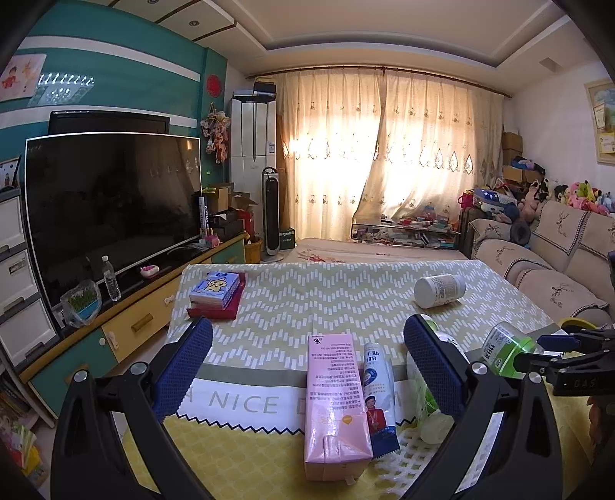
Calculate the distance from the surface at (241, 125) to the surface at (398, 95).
Around 1.81 metres.

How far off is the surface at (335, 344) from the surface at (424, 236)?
Somewhere around 2.52 metres.

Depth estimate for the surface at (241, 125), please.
Looks like 2.16 metres.

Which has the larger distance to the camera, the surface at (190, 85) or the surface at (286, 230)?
My answer is the surface at (286, 230).

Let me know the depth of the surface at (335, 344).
About 0.19 metres from the camera.

